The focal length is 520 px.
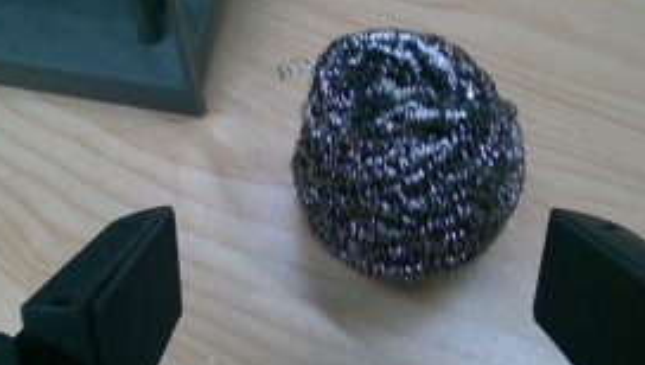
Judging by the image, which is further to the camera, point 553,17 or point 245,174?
point 553,17

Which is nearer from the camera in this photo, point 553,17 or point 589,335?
point 589,335

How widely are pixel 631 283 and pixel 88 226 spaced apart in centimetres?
14.5

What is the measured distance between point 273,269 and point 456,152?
0.07 metres

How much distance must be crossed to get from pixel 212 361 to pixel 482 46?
150 mm

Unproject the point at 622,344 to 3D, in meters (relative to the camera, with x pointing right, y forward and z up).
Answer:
(0.046, 0.077, -0.025)

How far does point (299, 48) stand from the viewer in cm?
19.9

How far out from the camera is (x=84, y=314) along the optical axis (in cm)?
6.3

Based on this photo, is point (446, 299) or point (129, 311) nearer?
point (129, 311)

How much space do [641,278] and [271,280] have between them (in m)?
0.10

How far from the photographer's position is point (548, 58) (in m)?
0.20

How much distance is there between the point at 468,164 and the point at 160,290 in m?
0.07

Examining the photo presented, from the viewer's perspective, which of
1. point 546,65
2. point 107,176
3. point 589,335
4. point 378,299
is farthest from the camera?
point 546,65

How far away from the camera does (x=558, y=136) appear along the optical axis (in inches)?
7.08

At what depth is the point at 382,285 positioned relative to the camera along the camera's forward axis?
15.1 centimetres

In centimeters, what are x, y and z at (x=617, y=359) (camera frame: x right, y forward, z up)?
(4.6, 7.8, -2.7)

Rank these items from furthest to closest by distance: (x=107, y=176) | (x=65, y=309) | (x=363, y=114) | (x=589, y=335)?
1. (x=107, y=176)
2. (x=363, y=114)
3. (x=589, y=335)
4. (x=65, y=309)

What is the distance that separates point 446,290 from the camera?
0.15 meters

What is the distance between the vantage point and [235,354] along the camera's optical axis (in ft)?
0.46

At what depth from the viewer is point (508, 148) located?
0.401 feet

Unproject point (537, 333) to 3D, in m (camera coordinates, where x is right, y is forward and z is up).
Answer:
(0.061, 0.144, -0.043)

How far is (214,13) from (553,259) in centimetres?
14.5

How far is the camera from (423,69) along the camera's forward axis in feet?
0.40
